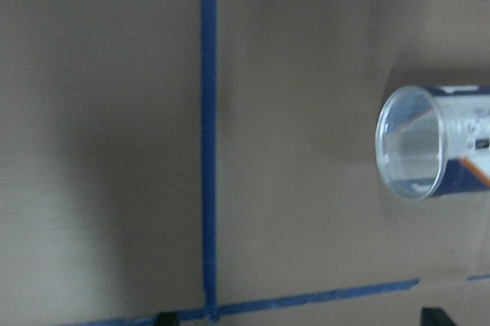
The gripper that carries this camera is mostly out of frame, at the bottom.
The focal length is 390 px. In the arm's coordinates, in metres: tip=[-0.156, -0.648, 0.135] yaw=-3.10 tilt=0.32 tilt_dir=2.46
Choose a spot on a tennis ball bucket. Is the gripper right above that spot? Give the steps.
Tennis ball bucket: pixel (461, 138)
Where the gripper would land: (237, 201)
Gap right in the image ≈ 0.128 m
Gap up in the image ≈ 0.053 m
Image right, in the arm's axes = (cos(yaw), sin(yaw)) = (cos(-3.10), sin(-3.10)) = (-0.999, -0.042)
Image up, in the arm's axes = (-sin(yaw), cos(yaw)) = (0.042, -0.999)
Move = gap right · image right + gap up · image up = 0.128 · (-0.999, -0.042) + 0.053 · (0.042, -0.999) = (-0.126, -0.058) m
New position = tip + move = (-0.156, -0.648) + (-0.126, -0.058) = (-0.282, -0.706) m
Distance to move = √((-0.126)² + (-0.058)²) = 0.139 m
Lined up (within 0.02 m)? 0.139 ≥ 0.02, so no
